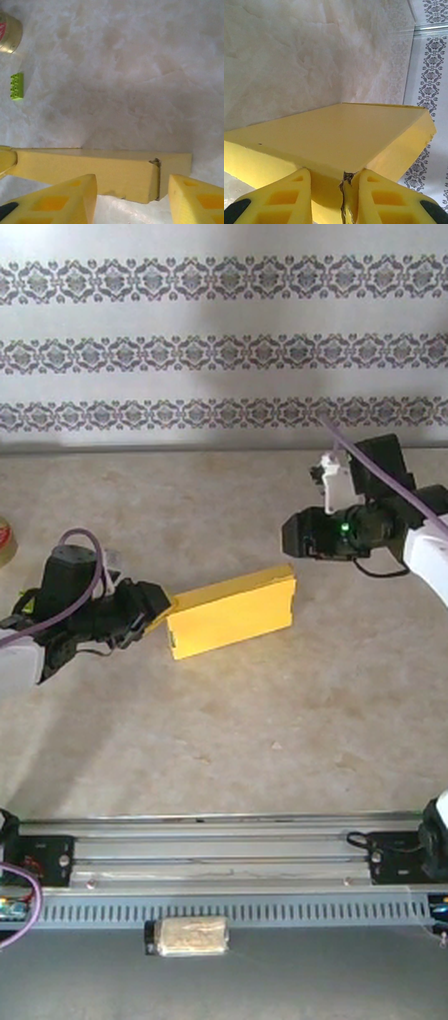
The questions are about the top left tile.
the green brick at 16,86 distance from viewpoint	0.438 m
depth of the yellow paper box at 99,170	0.157 m
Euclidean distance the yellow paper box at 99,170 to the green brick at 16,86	0.394 m
